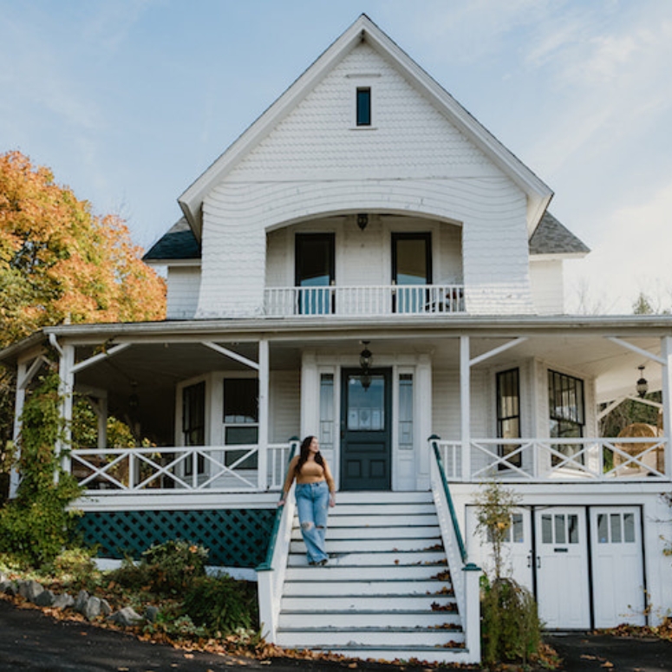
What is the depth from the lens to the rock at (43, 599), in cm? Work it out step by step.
Edges: (34, 599), (55, 599)
Actual span parallel to the image plane ≈ 26.6 cm
Apparent span = 55 - 34 = 21 px
Focal length ≈ 1000 px
Distance from the camera = focal length * actual span / apparent span = 1000 * 26.6 / 21 = 1266.7 cm
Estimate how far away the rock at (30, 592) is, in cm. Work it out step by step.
Edges: (19, 582), (39, 595)
Actual span parallel to the image plane ≈ 30.0 cm
Apparent span = sqrt((39 - 19)^2 + (595 - 582)^2) = 24 px
Distance from the camera = focal length * actual span / apparent span = 1000 * 30.0 / 24 = 1250.0 cm
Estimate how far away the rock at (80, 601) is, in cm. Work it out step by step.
Edges: (84, 590), (77, 612)
Actual span parallel to the image plane ≈ 29.2 cm
Apparent span = sqrt((84 - 77)^2 + (612 - 590)^2) = 23 px
Distance from the camera = focal length * actual span / apparent span = 1000 * 29.2 / 23 = 1269.6 cm
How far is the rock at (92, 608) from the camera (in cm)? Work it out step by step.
Edges: (91, 596), (91, 620)
Actual span parallel to the image plane ≈ 29.8 cm
Apparent span = 620 - 596 = 24 px
Distance from the camera = focal length * actual span / apparent span = 1000 * 29.8 / 24 = 1241.7 cm
